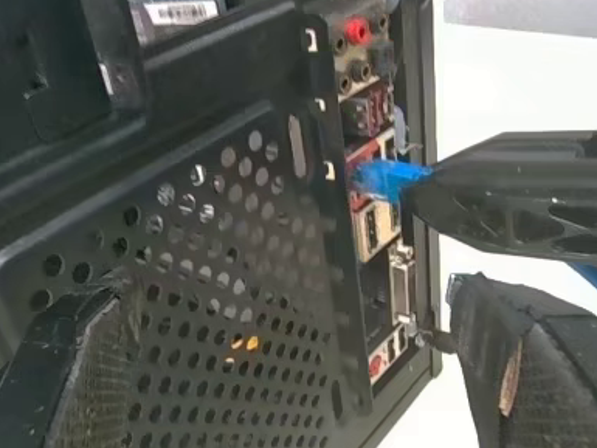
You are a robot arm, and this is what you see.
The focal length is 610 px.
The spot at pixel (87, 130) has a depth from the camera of 11.9 cm.
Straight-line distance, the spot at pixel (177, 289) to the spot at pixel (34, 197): 4.5 cm.
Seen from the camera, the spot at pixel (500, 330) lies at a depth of 8.7 cm.
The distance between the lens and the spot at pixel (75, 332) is 8.0 cm.
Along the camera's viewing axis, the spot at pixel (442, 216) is 17.6 cm out.
